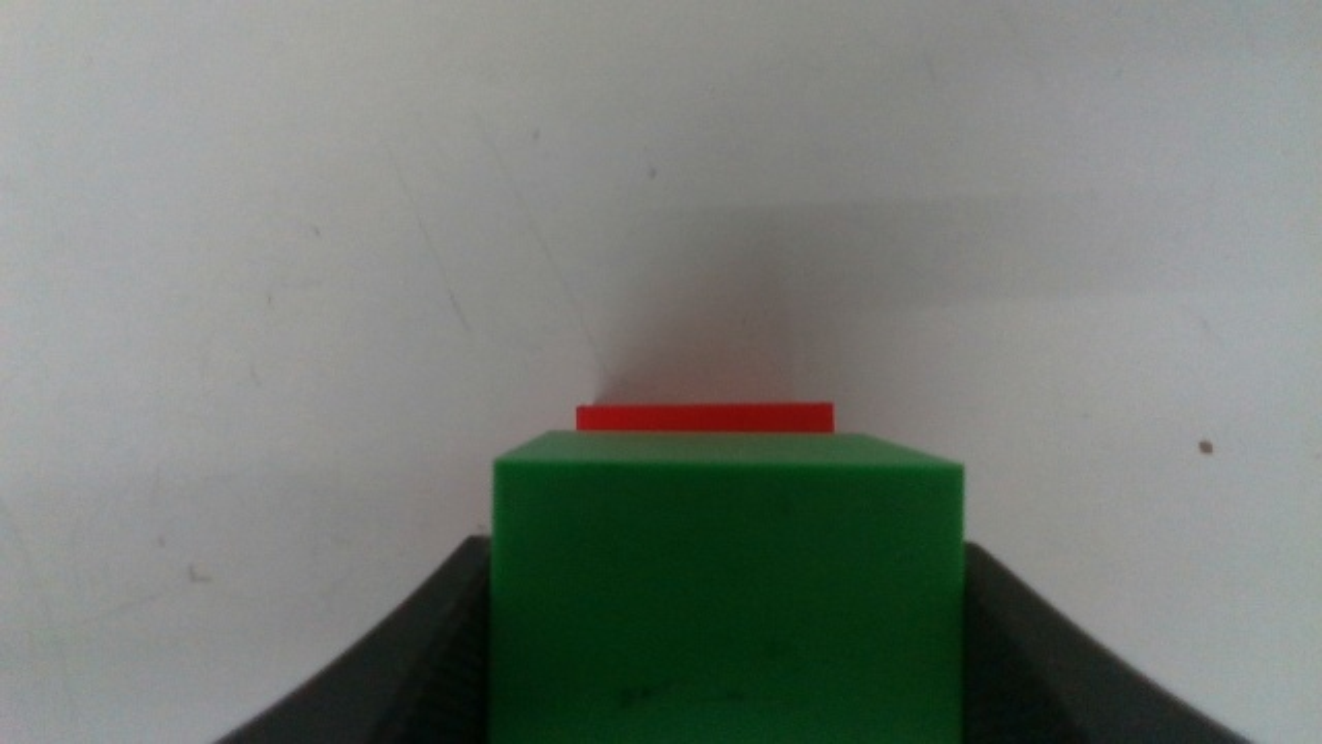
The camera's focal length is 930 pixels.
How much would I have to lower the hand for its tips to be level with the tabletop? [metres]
The drop is 0.096 meters.

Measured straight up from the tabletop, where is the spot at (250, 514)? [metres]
It's 0.000 meters up.

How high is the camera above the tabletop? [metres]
The camera is at 0.216 meters.

